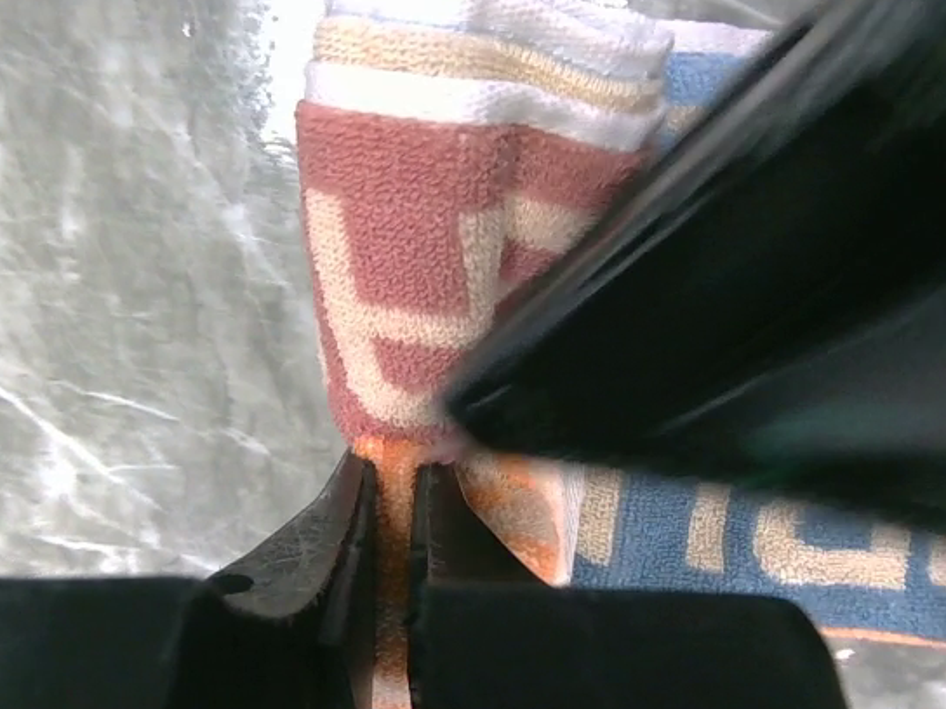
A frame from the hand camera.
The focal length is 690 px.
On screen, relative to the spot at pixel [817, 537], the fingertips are higher.
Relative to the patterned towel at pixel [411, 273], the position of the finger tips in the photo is lower.
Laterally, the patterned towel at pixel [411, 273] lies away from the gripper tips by 0.3 centimeters right.
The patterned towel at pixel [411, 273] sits 11.6 centimeters from the camera.
